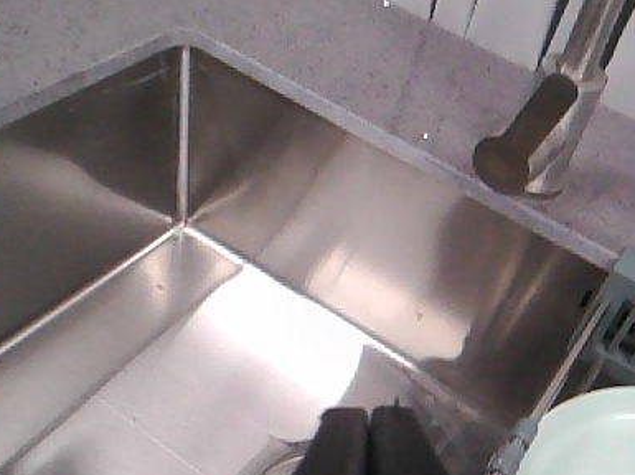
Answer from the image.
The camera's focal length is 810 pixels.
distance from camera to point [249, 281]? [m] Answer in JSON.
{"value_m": 0.754}
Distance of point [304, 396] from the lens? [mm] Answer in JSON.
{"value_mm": 675}
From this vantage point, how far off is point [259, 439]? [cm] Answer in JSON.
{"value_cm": 64.2}
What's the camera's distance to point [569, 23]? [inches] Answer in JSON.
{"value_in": 25.9}
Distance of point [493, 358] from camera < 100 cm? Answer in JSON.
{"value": true}
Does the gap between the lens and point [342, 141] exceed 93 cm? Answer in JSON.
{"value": false}
